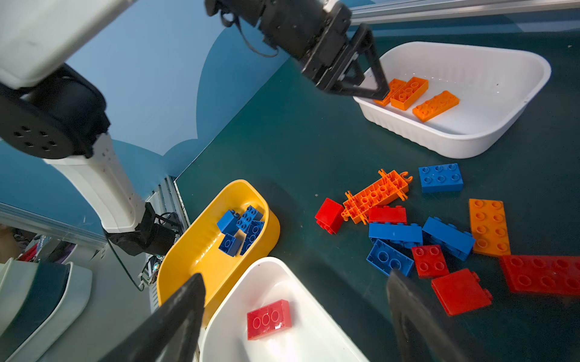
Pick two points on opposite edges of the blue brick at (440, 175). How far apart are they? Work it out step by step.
Real span ≈ 3.6 cm
Edges: (439, 165), (442, 191)
Apparent span = √((442 - 439)² + (191 - 165)²) = 26 px
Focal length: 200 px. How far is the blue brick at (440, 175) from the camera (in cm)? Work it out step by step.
Depth = focal length × real span / apparent span = 200 × 3.6 / 26 = 27.7 cm
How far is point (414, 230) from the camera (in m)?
0.259
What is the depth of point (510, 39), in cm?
37.7
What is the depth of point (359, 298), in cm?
27.5
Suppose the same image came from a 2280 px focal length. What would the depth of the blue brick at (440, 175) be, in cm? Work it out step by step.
Depth = focal length × real span / apparent span = 2280 × 3.6 / 26 = 315.7 cm
